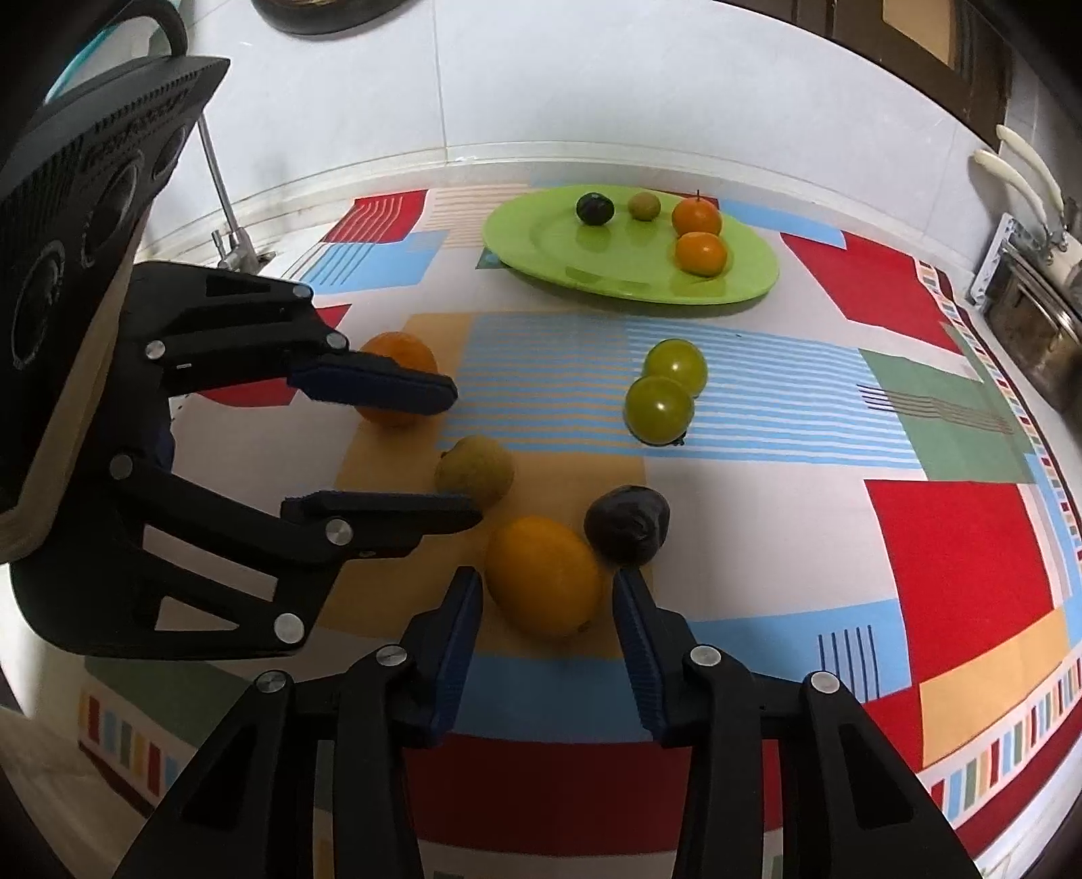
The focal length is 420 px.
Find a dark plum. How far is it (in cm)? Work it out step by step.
Location: (628, 524)
Edges: (608, 561), (645, 486)
Apparent span = sqrt((645 - 608)^2 + (561 - 486)^2) = 84 px
Real span ≈ 2.7 cm
Distance = focal length * real span / apparent span = 420 * 2.7 / 84 = 13.5 cm
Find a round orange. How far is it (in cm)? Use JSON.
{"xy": [402, 346], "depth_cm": 15.9}
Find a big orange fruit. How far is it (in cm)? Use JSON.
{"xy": [544, 575], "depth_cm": 10.7}
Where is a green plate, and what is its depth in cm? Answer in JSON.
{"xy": [608, 270], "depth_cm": 25.0}
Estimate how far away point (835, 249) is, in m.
0.315
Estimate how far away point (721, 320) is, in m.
0.225
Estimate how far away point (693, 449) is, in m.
0.168
